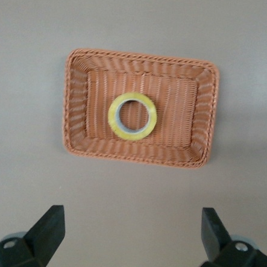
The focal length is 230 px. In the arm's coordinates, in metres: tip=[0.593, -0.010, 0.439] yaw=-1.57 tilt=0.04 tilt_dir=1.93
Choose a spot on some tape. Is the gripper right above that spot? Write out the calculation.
Tape: at (132, 116)
Going straight down, the gripper lands at: (151, 138)
Offset right in the image ≈ -0.048 m
Offset up in the image ≈ 0.058 m
Image right, in the arm's axes = (cos(yaw), sin(yaw)) = (cos(-1.57), sin(-1.57)) = (0.001, -1.000)
Image up, in the arm's axes = (-sin(yaw), cos(yaw)) = (1.000, 0.001)
Move = offset right · image right + offset up · image up = -0.048 · (0.001, -1.000) + 0.058 · (1.000, 0.001) = (0.058, 0.048) m
Goal = tip + move = (0.593, -0.010) + (0.058, 0.048) = (0.651, 0.038) m
Distance to move = √(0.058² + 0.048²) = 0.075 m
Lined up (within 0.02 m)? 0.075 ≥ 0.02, so no
